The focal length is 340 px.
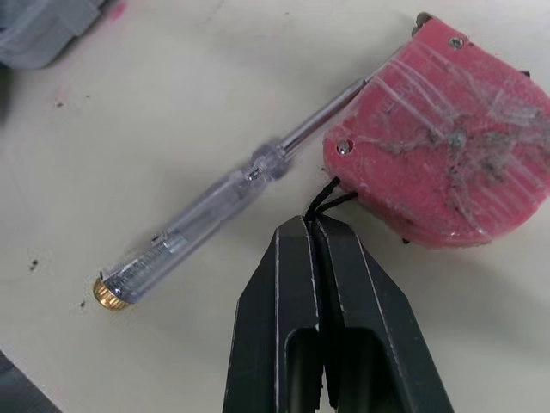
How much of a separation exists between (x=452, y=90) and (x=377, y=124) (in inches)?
0.89

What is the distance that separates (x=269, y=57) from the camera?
0.129 m

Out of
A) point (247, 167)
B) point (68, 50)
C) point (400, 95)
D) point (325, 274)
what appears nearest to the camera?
point (325, 274)

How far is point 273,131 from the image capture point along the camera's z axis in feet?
0.389

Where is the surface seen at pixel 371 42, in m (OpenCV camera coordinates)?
(0.036, -0.060, 0.123)

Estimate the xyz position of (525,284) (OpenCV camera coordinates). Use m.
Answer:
(0.071, 0.022, 0.093)

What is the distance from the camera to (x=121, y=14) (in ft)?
0.471

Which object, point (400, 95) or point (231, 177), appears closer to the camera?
point (400, 95)

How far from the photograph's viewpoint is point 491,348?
0.297 feet

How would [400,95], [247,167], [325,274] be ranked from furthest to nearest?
[247,167]
[400,95]
[325,274]

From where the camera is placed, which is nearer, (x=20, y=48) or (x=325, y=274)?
(x=325, y=274)

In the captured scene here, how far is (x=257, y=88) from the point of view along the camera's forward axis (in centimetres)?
12.5

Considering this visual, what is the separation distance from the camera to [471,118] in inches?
3.45

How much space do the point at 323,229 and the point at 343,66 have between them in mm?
67

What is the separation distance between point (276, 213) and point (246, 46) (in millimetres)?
69

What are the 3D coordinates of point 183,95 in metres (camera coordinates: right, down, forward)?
(-0.035, -0.042, 0.129)

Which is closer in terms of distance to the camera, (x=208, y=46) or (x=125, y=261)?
(x=125, y=261)

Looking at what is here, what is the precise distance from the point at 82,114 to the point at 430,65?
0.127 meters

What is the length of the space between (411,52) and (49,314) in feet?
0.473

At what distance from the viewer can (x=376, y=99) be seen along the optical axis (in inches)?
3.74

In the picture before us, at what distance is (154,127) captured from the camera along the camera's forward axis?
0.127 meters

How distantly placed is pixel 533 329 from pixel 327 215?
2.53 inches

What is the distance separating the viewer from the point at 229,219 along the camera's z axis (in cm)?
11.2
